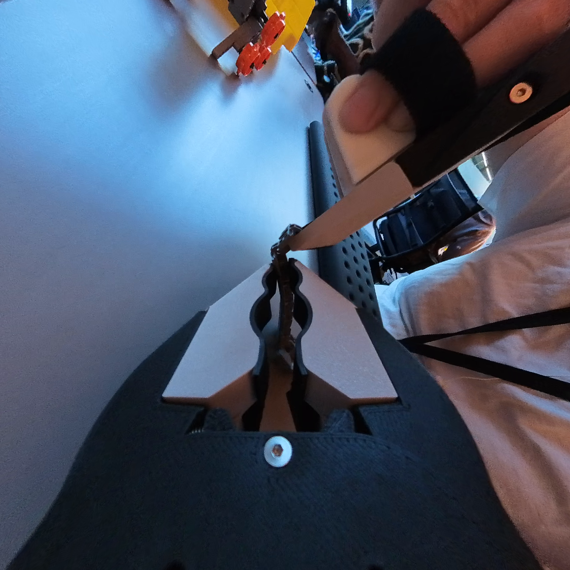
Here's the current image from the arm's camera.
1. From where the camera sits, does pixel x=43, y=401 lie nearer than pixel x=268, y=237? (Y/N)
Y
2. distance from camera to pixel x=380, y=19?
Approximately 10.5 cm.
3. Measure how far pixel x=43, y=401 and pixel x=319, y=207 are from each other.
Straight line: 29.8 cm.
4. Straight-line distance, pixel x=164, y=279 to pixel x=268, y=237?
About 10.9 cm.
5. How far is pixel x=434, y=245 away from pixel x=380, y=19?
Roughly 171.3 cm.
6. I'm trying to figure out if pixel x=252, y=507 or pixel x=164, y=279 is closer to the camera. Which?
The closer one is pixel x=252, y=507.
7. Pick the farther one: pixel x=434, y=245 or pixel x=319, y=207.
I'd go with pixel x=434, y=245.
